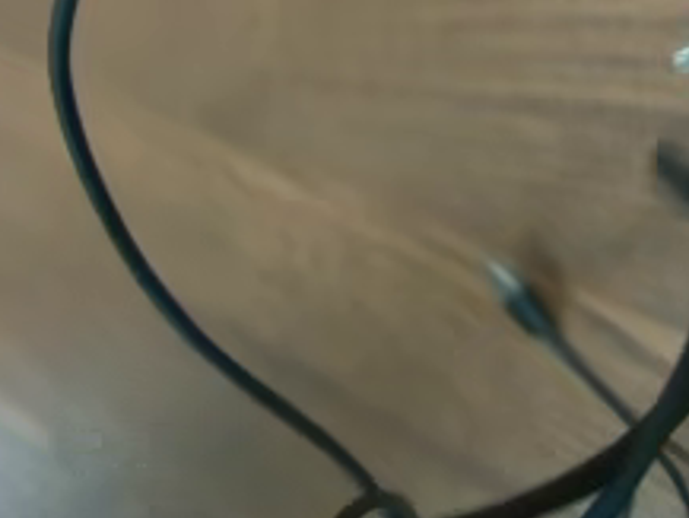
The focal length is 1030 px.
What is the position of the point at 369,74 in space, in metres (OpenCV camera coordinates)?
(0.011, -0.079, 0.436)

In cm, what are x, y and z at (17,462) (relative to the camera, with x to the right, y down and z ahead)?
(-15.9, 9.8, 53.5)

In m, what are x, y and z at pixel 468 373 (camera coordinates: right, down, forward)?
(0.048, 0.043, 0.393)

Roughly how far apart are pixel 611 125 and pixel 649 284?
60 millimetres

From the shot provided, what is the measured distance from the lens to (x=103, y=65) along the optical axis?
535 mm

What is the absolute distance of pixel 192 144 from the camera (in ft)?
1.612

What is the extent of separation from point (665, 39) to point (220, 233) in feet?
0.710

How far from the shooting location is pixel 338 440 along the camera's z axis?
42.4 cm

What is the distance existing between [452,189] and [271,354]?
0.109 meters

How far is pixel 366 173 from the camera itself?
0.431 meters

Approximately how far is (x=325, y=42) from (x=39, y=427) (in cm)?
23.7

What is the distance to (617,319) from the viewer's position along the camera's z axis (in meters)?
0.360

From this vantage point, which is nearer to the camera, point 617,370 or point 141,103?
point 617,370

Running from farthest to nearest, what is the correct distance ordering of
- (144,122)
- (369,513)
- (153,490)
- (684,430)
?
(144,122) > (153,490) > (369,513) > (684,430)

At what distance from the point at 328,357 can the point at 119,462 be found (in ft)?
0.414

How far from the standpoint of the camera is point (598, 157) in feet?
1.216

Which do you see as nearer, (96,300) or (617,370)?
(617,370)

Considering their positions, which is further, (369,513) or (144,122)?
(144,122)

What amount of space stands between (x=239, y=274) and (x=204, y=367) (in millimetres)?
44

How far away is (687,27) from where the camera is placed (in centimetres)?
35.5

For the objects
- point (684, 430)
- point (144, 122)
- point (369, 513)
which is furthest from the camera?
point (144, 122)

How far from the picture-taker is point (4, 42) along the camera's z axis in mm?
585

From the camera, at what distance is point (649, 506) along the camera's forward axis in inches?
13.68
